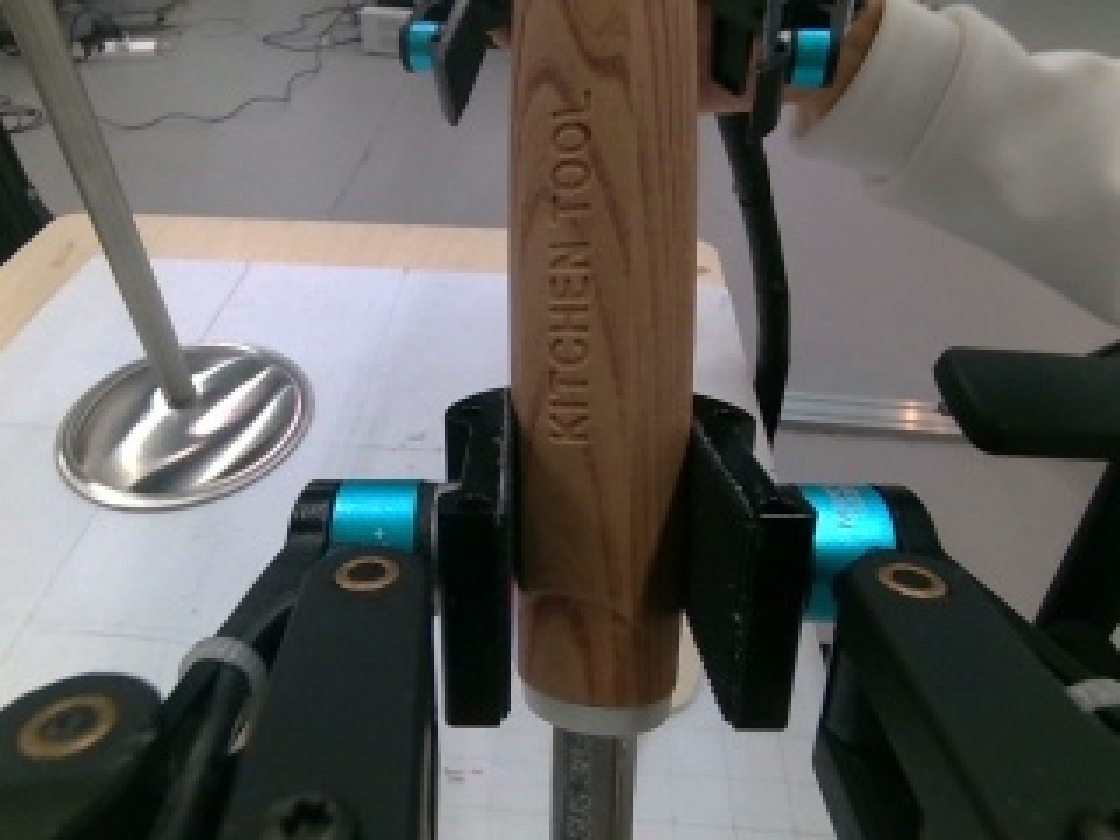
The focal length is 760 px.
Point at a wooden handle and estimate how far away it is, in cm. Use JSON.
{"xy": [603, 183], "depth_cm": 8.9}
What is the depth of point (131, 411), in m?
0.457
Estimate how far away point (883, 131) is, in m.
0.352
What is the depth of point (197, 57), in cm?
270.1
